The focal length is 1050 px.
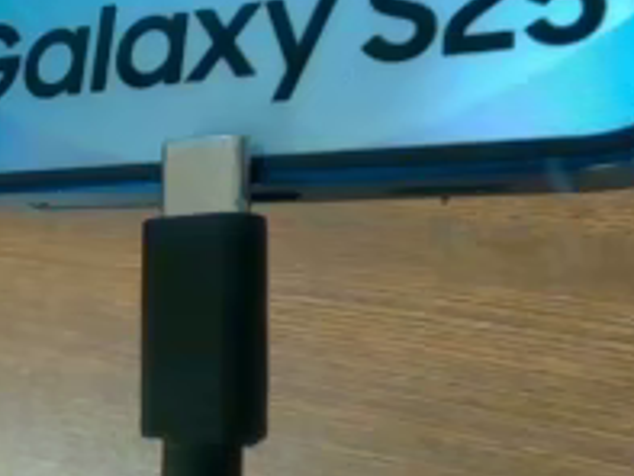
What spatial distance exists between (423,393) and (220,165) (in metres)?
0.243

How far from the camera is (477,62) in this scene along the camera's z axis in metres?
0.083

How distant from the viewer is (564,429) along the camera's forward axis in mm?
304

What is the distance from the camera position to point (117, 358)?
37.3 cm

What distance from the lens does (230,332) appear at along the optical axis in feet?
0.296

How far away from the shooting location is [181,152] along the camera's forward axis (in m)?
0.091

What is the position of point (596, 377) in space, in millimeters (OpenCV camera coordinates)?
(78, 40, 303)

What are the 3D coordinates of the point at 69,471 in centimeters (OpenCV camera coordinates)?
(-9.1, 8.6, 37.5)

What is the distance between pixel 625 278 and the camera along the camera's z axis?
304 millimetres

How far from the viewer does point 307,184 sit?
0.089 metres

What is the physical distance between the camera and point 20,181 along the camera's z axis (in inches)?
3.83

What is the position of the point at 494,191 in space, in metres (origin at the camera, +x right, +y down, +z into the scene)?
(0.014, -0.004, 0.086)

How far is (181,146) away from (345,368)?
9.85 inches

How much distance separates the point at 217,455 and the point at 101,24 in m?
0.042

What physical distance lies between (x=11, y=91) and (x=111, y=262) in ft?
0.938

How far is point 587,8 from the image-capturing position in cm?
8.1

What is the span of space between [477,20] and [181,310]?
1.36 inches
